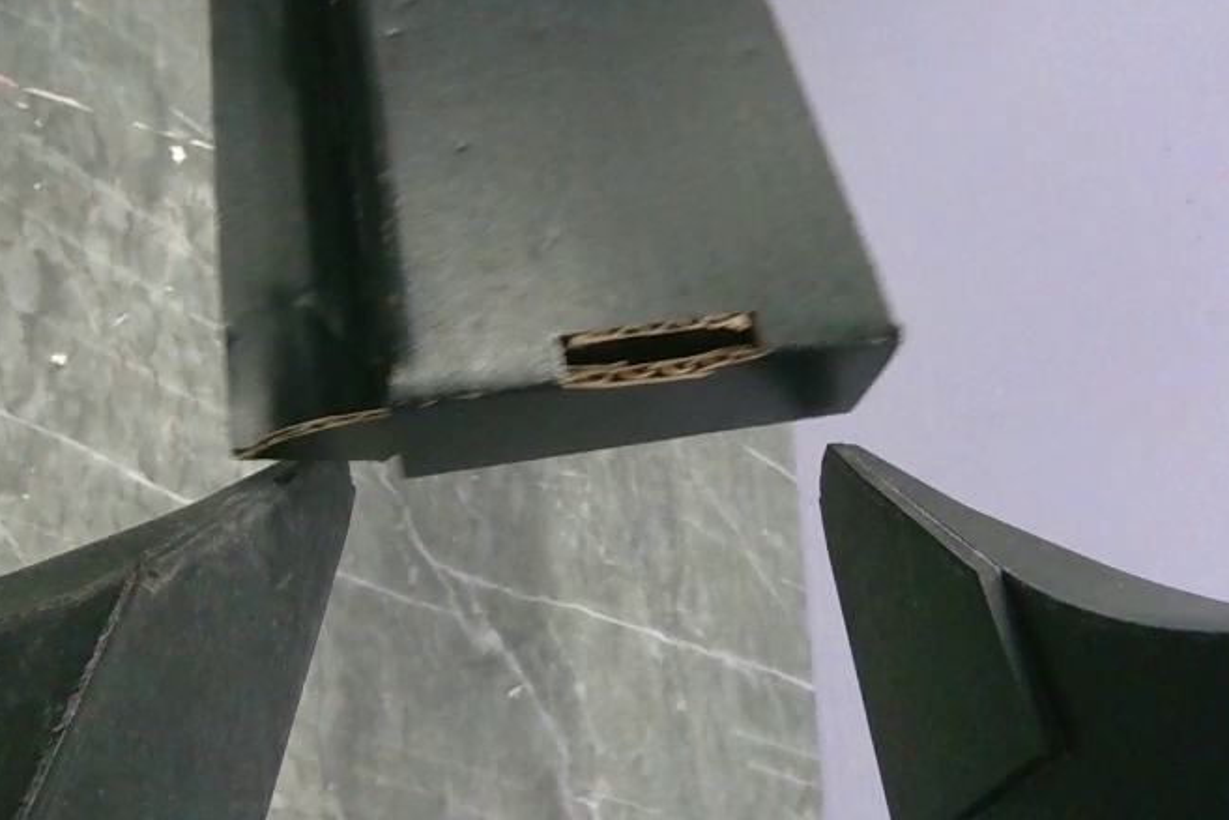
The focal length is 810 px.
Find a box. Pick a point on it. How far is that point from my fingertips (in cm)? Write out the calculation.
Where the fingertips would meet: pixel (585, 469), depth ≈ 14.9 cm
Box: pixel (550, 268), depth ≈ 11.9 cm
Ahead = object depth - fingertip depth = 11.9 - 14.9 = -3.0 cm
Right of the fingertips ≈ -0.4 cm
Down from the fingertips ≈ -3.3 cm
Distance = sqrt(ahead^2 + right^2 + down^2) = sqrt((-3.0)^2 + (-0.4)^2 + (-3.3)^2) = 4.5 cm
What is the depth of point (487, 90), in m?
0.14
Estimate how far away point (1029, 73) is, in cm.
55.2
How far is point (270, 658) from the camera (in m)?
0.12
